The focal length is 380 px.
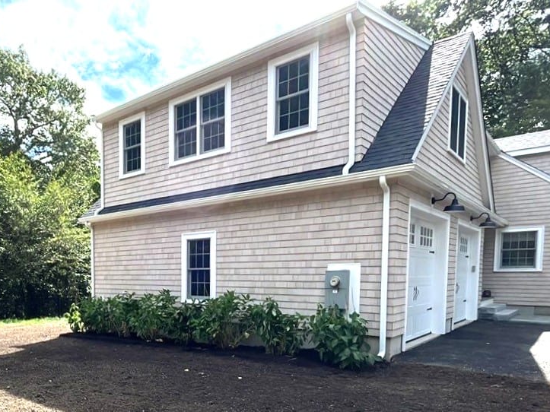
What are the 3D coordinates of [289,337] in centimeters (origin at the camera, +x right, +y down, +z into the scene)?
(22, 199, 570)

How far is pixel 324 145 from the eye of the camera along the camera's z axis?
236 inches

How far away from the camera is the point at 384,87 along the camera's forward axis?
6187mm

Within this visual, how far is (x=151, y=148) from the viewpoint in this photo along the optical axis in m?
8.77

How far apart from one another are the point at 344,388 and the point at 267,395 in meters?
0.90

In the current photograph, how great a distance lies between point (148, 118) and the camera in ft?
29.0

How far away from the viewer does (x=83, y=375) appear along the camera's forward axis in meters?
5.03

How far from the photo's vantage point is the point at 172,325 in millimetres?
7058

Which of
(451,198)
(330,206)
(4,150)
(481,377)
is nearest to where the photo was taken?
(481,377)

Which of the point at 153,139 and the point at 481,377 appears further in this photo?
the point at 153,139

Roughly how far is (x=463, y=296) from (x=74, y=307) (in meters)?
8.88

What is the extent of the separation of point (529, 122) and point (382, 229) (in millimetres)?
19863

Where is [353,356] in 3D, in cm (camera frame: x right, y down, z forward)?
(103, 196, 488)

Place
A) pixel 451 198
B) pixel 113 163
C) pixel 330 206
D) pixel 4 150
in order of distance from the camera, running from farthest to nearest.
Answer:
1. pixel 4 150
2. pixel 113 163
3. pixel 451 198
4. pixel 330 206

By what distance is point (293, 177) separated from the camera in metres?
6.25

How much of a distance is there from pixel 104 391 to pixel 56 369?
156cm

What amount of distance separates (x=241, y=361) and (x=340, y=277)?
6.24 feet

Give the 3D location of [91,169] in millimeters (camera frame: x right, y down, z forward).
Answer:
(-10972, -2213, 22805)

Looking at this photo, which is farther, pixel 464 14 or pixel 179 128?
pixel 464 14

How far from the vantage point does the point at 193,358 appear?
19.1ft

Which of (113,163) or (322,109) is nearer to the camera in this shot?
(322,109)

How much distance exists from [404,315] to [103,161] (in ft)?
27.3

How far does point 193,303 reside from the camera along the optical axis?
22.8 ft
